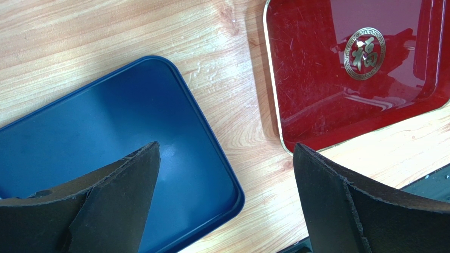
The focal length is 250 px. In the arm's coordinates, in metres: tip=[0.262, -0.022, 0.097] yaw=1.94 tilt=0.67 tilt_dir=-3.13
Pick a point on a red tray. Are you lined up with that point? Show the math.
Red tray: at (365, 36)
Where the gripper would land, going straight down: (202, 116)
Offset right in the image ≈ 0.177 m
Offset up in the image ≈ 0.078 m
Image right, in the arm's axes = (cos(yaw), sin(yaw)) = (cos(1.94), sin(1.94)) = (-0.361, 0.933)
Image up, in the arm's axes = (-sin(yaw), cos(yaw)) = (-0.933, -0.361)
Move = offset right × image right + offset up × image up = 0.177 × (-0.361, 0.933) + 0.078 × (-0.933, -0.361) = (-0.137, 0.137) m
New position = tip + move = (0.262, -0.022) + (-0.137, 0.137) = (0.125, 0.115) m
Distance to move = √((-0.137)² + 0.137²) = 0.194 m
Lined up (within 0.02 m)? 0.194 ≥ 0.02, so no
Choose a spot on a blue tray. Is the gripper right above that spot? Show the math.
Blue tray: at (134, 108)
Where the gripper would land, going straight down: (202, 116)
Offset right in the image ≈ -0.059 m
Offset up in the image ≈ 0.010 m
Image right, in the arm's axes = (cos(yaw), sin(yaw)) = (cos(1.94), sin(1.94)) = (-0.361, 0.933)
Image up, in the arm's axes = (-sin(yaw), cos(yaw)) = (-0.933, -0.361)
Move = offset right × image right + offset up × image up = -0.059 × (-0.361, 0.933) + 0.010 × (-0.933, -0.361) = (0.012, -0.059) m
New position = tip + move = (0.262, -0.022) + (0.012, -0.059) = (0.274, -0.081) m
Distance to move = √(0.012² + (-0.059)²) = 0.060 m
Lined up (within 0.02 m)? 0.060 ≥ 0.02, so no
